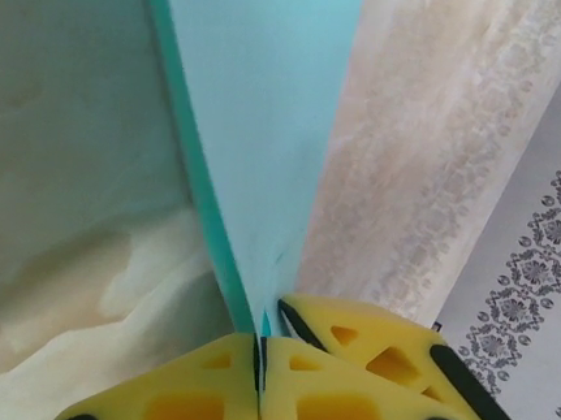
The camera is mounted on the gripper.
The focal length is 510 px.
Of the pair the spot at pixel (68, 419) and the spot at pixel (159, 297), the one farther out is the spot at pixel (159, 297).
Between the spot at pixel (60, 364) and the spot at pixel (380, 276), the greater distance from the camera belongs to the spot at pixel (380, 276).
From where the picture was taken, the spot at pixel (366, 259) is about 26 centimetres away.
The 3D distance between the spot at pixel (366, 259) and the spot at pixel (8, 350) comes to 19 centimetres.
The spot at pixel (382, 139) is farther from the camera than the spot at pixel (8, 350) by 10 centimetres.
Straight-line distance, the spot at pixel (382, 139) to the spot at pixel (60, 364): 14 centimetres.
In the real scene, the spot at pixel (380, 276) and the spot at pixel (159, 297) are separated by 20 centimetres, point to point.
